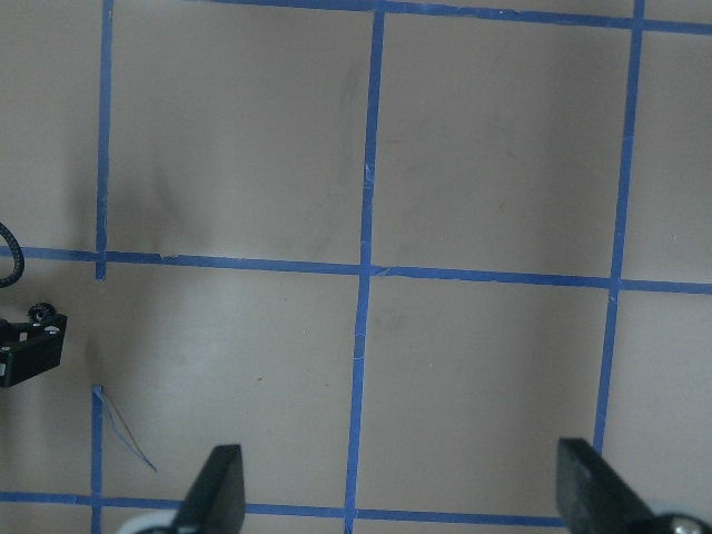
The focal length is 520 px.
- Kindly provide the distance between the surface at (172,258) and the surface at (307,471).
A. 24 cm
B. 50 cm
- A
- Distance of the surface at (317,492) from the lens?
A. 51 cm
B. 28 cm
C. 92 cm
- A
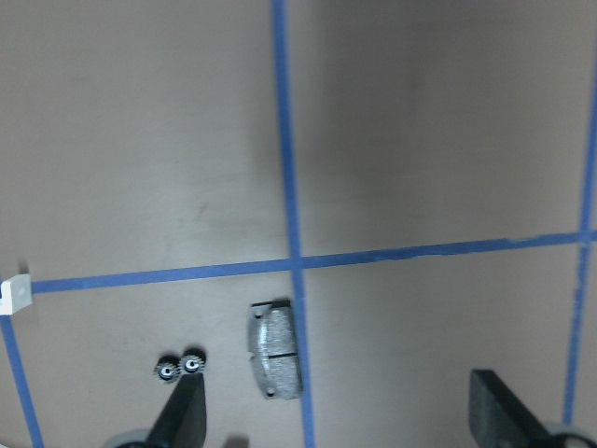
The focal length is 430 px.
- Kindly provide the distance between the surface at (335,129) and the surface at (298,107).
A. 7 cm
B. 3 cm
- B
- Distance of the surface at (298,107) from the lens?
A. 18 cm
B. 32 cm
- B
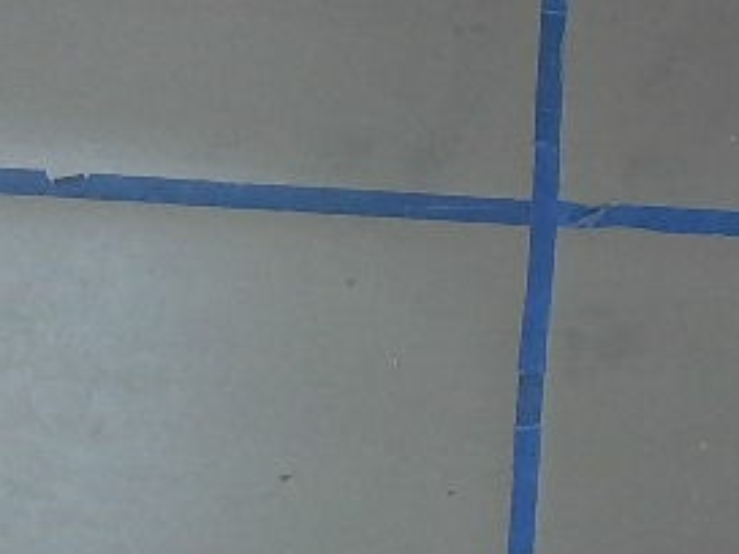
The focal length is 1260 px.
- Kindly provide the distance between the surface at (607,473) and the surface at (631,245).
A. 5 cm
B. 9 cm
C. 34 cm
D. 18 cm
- B
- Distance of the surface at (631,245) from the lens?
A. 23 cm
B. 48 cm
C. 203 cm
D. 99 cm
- B
